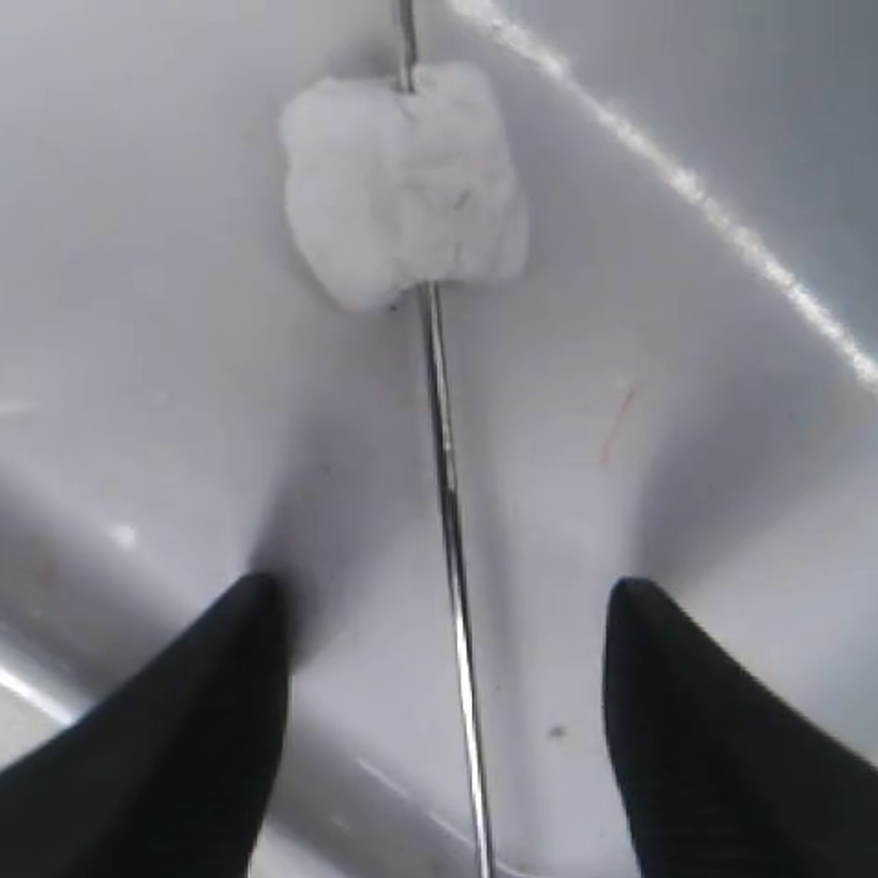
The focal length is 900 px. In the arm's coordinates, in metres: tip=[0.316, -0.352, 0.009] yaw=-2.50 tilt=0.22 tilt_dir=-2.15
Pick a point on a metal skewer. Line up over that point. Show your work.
Metal skewer: at (408, 35)
Where the gripper would land: (437, 607)
Offset right in the image: about -0.003 m
Offset up in the image: about 0.076 m
Image right, in the arm's axes = (cos(yaw), sin(yaw)) = (cos(-2.50), sin(-2.50)) = (-0.801, -0.598)
Image up, in the arm's axes = (-sin(yaw), cos(yaw)) = (0.598, -0.801)
Move = offset right * image right + offset up * image up = -0.003 * (-0.801, -0.598) + 0.076 * (0.598, -0.801) = (0.048, -0.059) m
Target = tip + move = (0.316, -0.352) + (0.048, -0.059) = (0.364, -0.411) m
Distance to move = sqrt(0.048^2 + (-0.059)^2) = 0.076 m
Lined up to begin with (within 0.02 m)? 0.076 >= 0.02, so no
